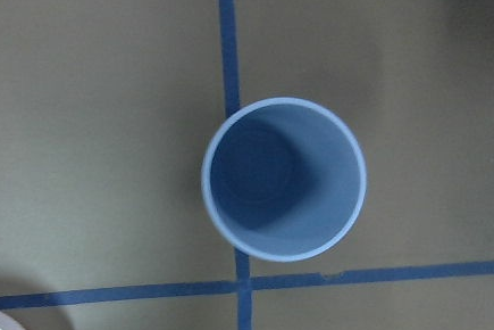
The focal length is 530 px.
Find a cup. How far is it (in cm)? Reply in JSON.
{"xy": [283, 168], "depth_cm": 35.0}
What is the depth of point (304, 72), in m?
0.342
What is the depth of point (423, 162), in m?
0.353
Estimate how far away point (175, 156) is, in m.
0.353
